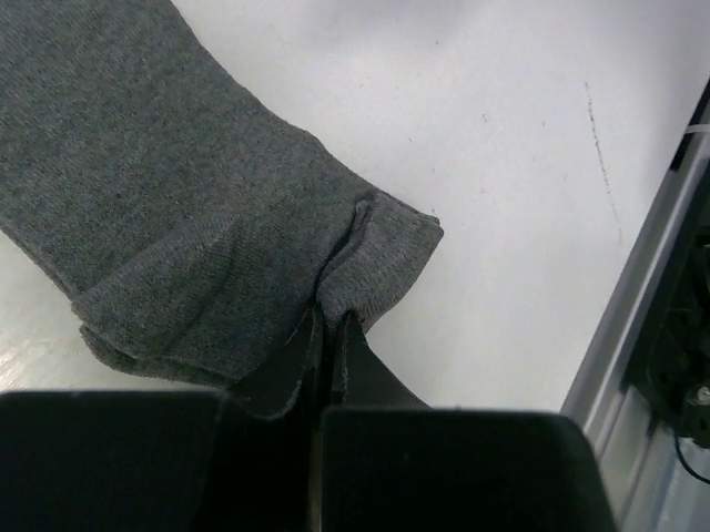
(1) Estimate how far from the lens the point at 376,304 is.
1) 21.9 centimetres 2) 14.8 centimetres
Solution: 2) 14.8 centimetres
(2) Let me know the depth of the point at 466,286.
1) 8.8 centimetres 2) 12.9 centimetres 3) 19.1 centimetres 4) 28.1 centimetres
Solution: 3) 19.1 centimetres
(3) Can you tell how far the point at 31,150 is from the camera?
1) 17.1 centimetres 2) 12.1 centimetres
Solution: 2) 12.1 centimetres
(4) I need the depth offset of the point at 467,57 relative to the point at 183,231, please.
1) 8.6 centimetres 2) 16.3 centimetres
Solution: 1) 8.6 centimetres
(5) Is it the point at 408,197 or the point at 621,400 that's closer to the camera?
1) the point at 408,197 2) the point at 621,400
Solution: 1) the point at 408,197
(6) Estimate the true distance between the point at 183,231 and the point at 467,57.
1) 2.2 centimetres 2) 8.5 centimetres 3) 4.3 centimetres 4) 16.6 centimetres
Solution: 4) 16.6 centimetres
